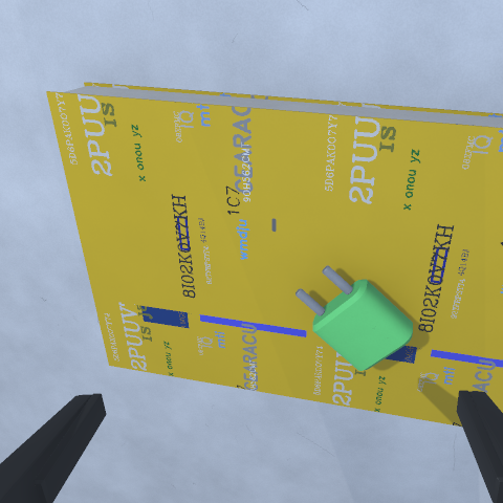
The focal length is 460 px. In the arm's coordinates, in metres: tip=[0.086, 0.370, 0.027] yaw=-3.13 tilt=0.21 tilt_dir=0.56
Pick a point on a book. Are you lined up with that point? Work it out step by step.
Book: at (313, 198)
Going straight down, the gripper lands at: (344, 206)
Error right in the image ≈ -0.013 m
Error up in the image ≈ 0.003 m
Image right, in the arm's axes = (cos(yaw), sin(yaw)) = (cos(-3.13), sin(-3.13)) = (-1.000, -0.012)
Image up, in the arm's axes = (-sin(yaw), cos(yaw)) = (0.012, -1.000)
Move = error right · image right + error up · image up = -0.013 · (-1.000, -0.012) + 0.003 · (0.012, -1.000) = (0.013, -0.003) m
New position = tip + move = (0.086, 0.370) + (0.013, -0.003) = (0.099, 0.367) m
Length of the move = √(0.013² + (-0.003)²) = 0.013 m
Lined up (within 0.02 m)? 0.013 < 0.02, so yes
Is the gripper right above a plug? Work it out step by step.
Plug: at (359, 322)
Going straight down, the gripper lands at: (344, 206)
Error right in the image ≈ 0.010 m
Error up in the image ≈ -0.050 m
Image right, in the arm's axes = (cos(yaw), sin(yaw)) = (cos(-3.13), sin(-3.13)) = (-1.000, -0.012)
Image up, in the arm's axes = (-sin(yaw), cos(yaw)) = (0.012, -1.000)
Move = error right · image right + error up · image up = 0.010 · (-1.000, -0.012) + (-0.050) · (0.012, -1.000) = (-0.011, 0.050) m
New position = tip + move = (0.086, 0.370) + (-0.011, 0.050) = (0.075, 0.420) m
Length of the move = √((-0.011)² + 0.050²) = 0.051 m
Lined up (within 0.02 m)? 0.051 ≥ 0.02, so no
